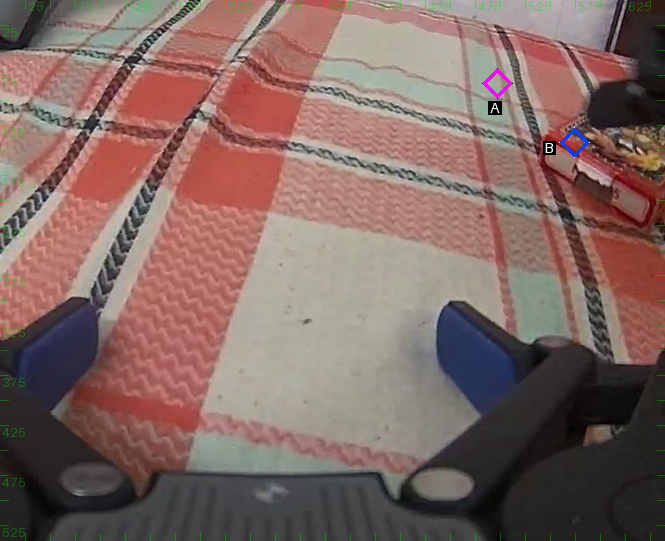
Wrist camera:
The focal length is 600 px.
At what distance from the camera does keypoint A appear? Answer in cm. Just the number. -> 30.1
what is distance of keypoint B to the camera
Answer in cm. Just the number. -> 23.3
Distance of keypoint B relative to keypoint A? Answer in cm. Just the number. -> 8.4
